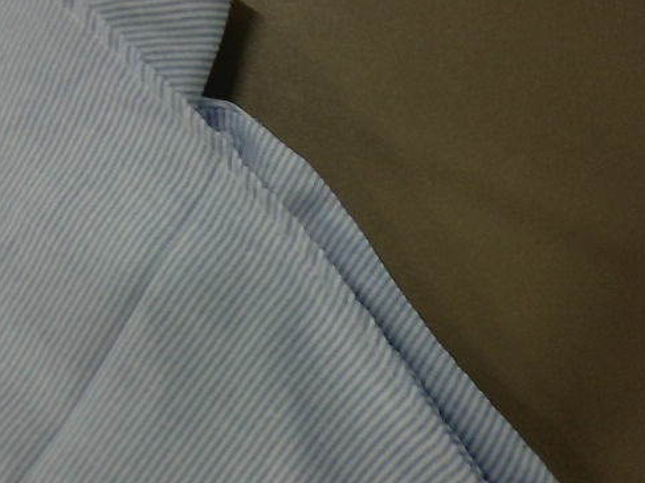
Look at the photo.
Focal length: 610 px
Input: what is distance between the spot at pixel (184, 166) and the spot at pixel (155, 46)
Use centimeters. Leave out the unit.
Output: 3.8
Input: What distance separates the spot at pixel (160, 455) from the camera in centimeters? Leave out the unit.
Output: 17.6
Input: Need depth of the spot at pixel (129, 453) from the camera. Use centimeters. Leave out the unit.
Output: 17.8
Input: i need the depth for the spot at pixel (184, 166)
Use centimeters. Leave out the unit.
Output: 18.7
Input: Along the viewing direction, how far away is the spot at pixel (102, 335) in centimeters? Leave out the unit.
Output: 18.6
